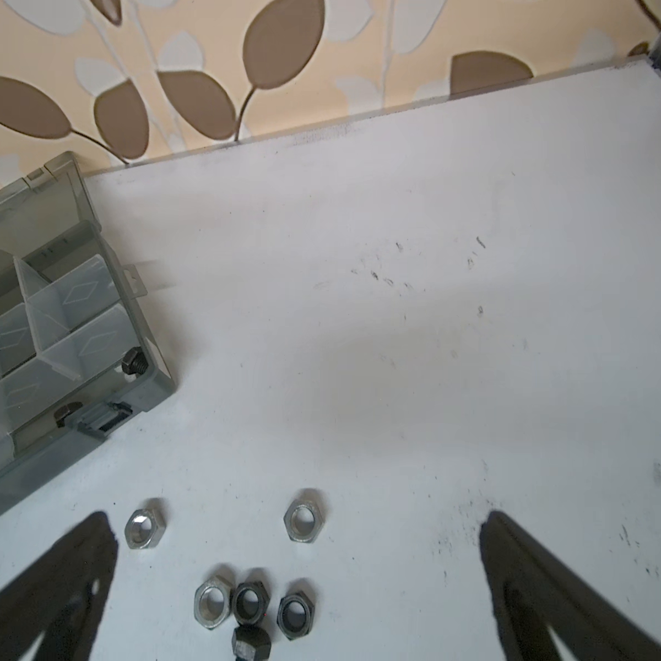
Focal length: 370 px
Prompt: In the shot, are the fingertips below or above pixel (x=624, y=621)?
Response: Above.

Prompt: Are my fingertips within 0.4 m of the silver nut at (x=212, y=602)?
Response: Yes.

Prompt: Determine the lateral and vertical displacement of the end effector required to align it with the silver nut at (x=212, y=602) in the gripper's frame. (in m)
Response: 0.054 left / 0.175 down

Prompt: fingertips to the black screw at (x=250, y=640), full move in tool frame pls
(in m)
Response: 0.027 left / 0.173 down / 0.058 forward

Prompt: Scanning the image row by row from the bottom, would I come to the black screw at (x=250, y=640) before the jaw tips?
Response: Yes.

